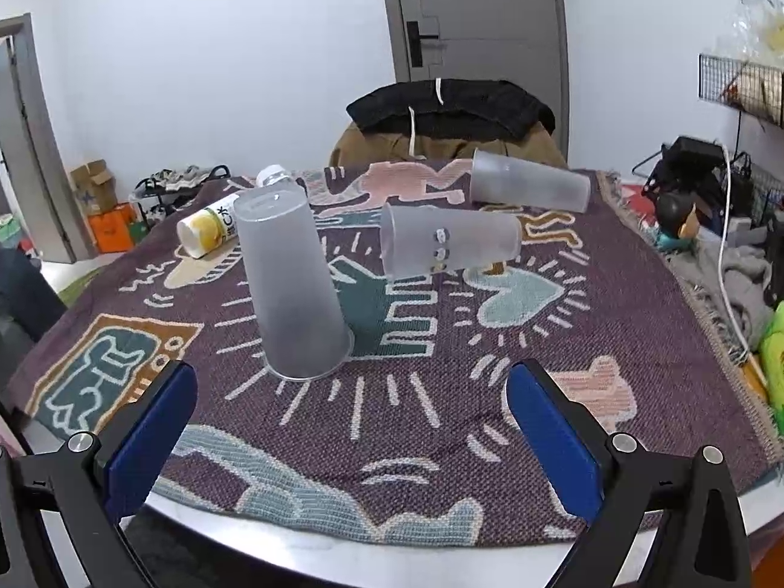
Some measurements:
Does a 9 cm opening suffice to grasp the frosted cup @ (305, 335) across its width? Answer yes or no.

yes

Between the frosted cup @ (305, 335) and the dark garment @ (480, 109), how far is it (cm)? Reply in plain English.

Around 69.0 cm.

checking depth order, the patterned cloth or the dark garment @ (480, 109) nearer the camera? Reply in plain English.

The patterned cloth, it seems.

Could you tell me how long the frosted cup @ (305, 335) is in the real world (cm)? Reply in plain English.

16.5 cm.

